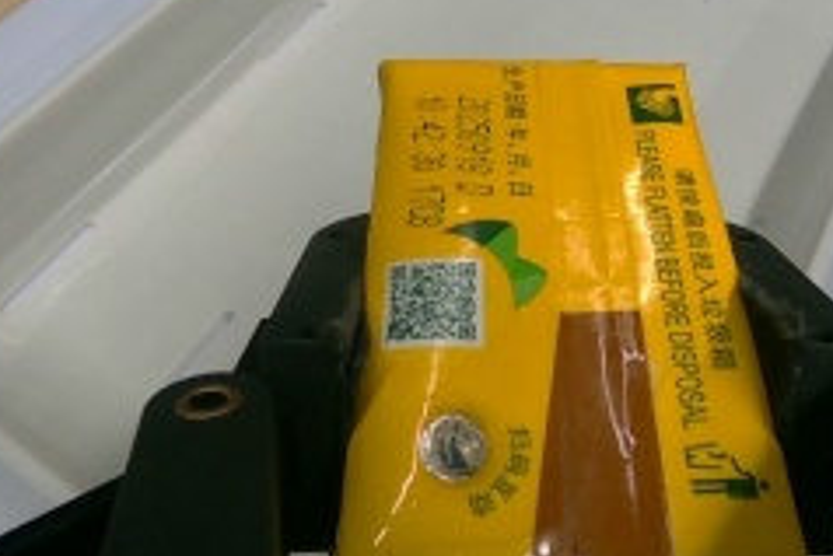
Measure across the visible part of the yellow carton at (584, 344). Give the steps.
Real size ≈ 4.0 cm
Endpoints: (371, 339), (749, 349)
Size in pixels = √((749 − 371)² + (349 − 339)²) = 378 px
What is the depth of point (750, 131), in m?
0.258
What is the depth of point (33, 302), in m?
0.218
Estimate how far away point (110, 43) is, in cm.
22.2
